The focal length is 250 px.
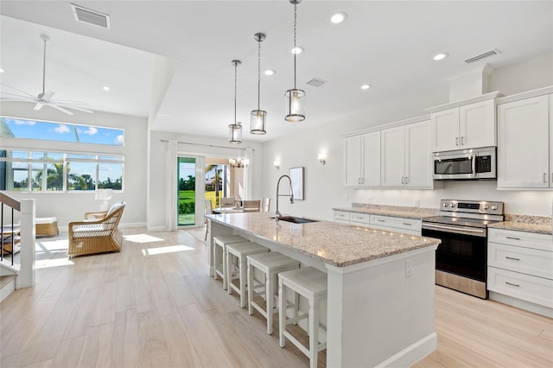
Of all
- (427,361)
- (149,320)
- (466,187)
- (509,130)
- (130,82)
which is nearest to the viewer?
(427,361)

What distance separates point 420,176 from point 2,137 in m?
9.37

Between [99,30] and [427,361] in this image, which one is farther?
[99,30]

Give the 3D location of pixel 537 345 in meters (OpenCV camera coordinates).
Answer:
(2.14, 1.32, 2.05)

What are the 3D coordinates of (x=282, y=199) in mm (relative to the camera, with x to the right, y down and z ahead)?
(165, 443, 7352)

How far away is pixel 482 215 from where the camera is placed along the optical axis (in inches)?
128

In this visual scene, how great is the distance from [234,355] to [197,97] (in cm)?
382

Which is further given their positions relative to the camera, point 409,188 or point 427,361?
point 409,188

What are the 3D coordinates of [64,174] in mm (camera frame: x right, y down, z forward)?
(-5835, -250, 6895)

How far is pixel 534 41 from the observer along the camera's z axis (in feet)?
8.61

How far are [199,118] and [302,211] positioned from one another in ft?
11.2

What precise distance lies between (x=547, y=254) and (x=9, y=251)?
6941mm

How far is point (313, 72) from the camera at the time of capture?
10.9ft

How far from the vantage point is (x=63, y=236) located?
6156 millimetres

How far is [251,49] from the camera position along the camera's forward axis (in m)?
2.76

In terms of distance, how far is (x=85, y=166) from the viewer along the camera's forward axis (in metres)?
7.16

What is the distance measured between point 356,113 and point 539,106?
2.75 meters

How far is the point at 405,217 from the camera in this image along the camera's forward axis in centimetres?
357

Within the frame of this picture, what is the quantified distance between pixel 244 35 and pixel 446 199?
3478mm

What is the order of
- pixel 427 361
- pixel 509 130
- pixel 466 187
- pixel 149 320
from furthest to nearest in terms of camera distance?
pixel 466 187, pixel 509 130, pixel 149 320, pixel 427 361

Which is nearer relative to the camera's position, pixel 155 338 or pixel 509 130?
pixel 155 338

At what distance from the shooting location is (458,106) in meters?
3.24

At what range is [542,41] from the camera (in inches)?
103
